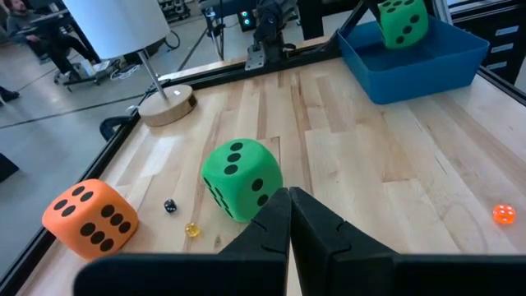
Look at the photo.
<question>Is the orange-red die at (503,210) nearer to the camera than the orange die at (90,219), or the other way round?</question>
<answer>the orange-red die</answer>
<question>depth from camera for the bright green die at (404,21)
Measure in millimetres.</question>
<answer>517 mm</answer>
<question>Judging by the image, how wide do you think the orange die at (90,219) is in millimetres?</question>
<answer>106 mm</answer>
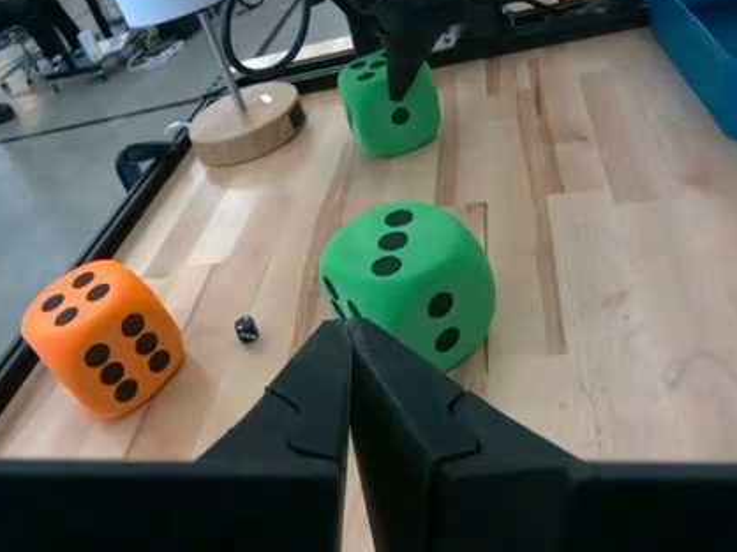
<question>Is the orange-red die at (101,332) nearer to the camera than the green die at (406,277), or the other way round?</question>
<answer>the green die</answer>
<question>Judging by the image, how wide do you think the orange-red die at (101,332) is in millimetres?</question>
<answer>78 mm</answer>
